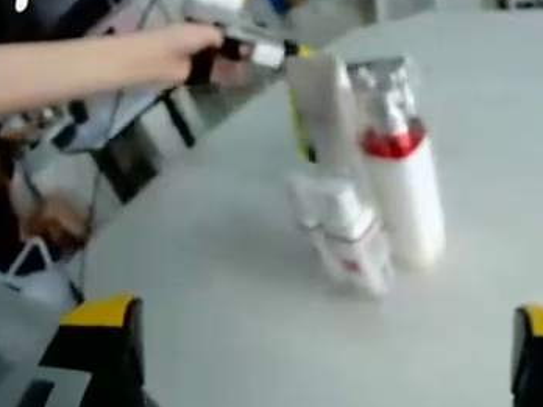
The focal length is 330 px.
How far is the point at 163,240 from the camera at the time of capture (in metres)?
0.470

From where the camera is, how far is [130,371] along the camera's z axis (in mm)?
77

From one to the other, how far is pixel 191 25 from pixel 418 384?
37.4 cm

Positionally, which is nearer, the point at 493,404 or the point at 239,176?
the point at 493,404

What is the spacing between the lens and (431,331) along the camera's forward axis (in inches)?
8.35

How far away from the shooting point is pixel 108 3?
66.5cm

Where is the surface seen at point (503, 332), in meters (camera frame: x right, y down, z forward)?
(0.156, 0.100, 0.180)

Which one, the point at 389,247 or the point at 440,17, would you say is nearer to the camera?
the point at 389,247

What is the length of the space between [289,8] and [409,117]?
2982mm

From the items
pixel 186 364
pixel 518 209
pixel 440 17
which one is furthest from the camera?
pixel 440 17

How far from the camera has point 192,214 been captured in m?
0.491

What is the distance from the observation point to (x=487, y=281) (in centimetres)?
21.6

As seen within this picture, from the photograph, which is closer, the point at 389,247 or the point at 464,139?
the point at 389,247

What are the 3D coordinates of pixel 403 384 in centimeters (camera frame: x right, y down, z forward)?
(8.4, 13.0, 19.3)

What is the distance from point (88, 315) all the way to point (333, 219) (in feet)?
0.529

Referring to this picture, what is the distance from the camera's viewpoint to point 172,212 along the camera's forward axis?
1.711ft

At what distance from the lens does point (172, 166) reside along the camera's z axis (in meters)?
0.688

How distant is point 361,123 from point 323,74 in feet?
0.136

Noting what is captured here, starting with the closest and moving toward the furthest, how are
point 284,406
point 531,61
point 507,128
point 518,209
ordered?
point 284,406
point 518,209
point 507,128
point 531,61

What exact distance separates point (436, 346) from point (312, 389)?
95mm

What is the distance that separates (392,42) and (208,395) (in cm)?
87.1

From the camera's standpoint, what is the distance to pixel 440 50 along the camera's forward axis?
1.977ft

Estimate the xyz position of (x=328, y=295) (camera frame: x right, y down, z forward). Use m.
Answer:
(0.048, 0.082, 0.282)
